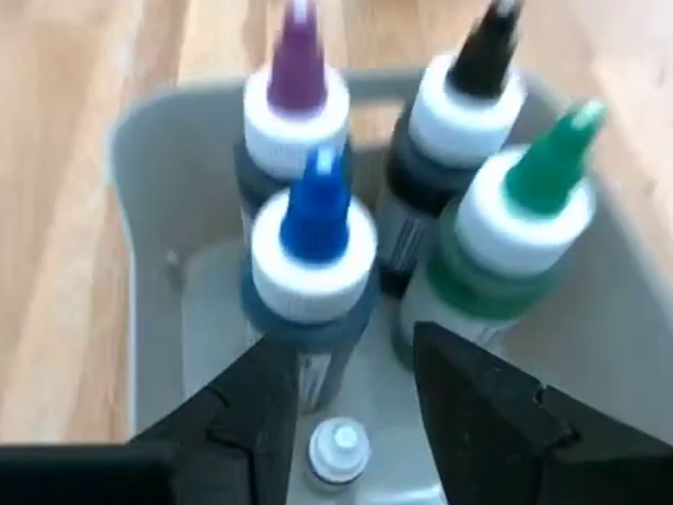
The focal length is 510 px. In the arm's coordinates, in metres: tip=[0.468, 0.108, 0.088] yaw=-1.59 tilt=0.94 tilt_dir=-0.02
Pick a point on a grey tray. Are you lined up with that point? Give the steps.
Grey tray: pixel (142, 330)
Spot straight below the gripper: (342, 414)
Offset right in the picture ~ -0.058 m
Offset up in the picture ~ 0.019 m
Picture right, in the arm's axes = (cos(yaw), sin(yaw)) = (cos(-1.59), sin(-1.59)) = (-0.019, -1.000)
Picture up, in the arm's axes = (-sin(yaw), cos(yaw)) = (1.000, -0.019)
Move = offset right * picture right + offset up * picture up = -0.058 * (-0.019, -1.000) + 0.019 * (1.000, -0.019) = (0.020, 0.058) m
Target = tip + move = (0.468, 0.108) + (0.020, 0.058) = (0.488, 0.166) m
Length of the move = sqrt(0.020**2 + 0.058**2) = 0.061 m
Lined up (within 0.02 m)? 0.061 >= 0.02, so no
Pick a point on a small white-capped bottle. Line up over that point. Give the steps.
Small white-capped bottle: pixel (339, 450)
Spot straight below the gripper: (342, 414)
Offset right in the picture ~ -0.001 m
Offset up in the picture ~ -0.010 m
Picture right, in the arm's axes = (cos(yaw), sin(yaw)) = (cos(-1.59), sin(-1.59)) = (-0.019, -1.000)
Picture up, in the arm's axes = (-sin(yaw), cos(yaw)) = (1.000, -0.019)
Move = offset right * picture right + offset up * picture up = -0.001 * (-0.019, -1.000) + (-0.010) * (1.000, -0.019) = (-0.010, 0.001) m
Target = tip + move = (0.468, 0.108) + (-0.010, 0.001) = (0.458, 0.109) m
Length of the move = sqrt((-0.010)**2 + 0.001**2) = 0.010 m
Lined up already (within 0.02 m)? 0.010 < 0.02, so yes
